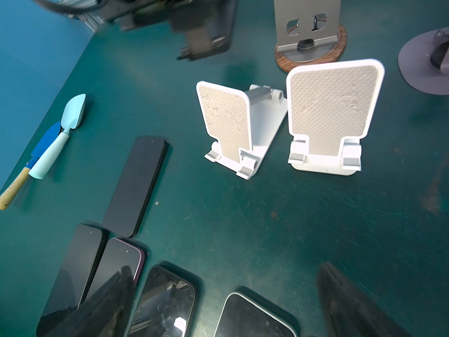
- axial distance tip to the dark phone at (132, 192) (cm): 19.6
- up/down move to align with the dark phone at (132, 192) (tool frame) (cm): down by 9.0
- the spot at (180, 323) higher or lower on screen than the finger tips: lower
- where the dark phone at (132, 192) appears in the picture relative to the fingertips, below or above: above
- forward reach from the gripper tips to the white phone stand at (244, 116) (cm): 13.2
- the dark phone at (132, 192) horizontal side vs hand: left
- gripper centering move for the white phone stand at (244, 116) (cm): right by 2.5, up by 3.7
